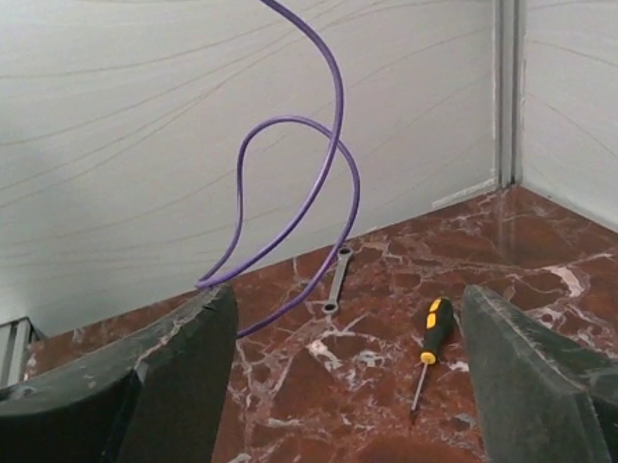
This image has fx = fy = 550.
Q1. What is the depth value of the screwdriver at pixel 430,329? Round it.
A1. 21 inches

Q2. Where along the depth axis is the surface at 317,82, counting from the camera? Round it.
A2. 28 inches

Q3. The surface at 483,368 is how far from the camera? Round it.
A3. 5 inches

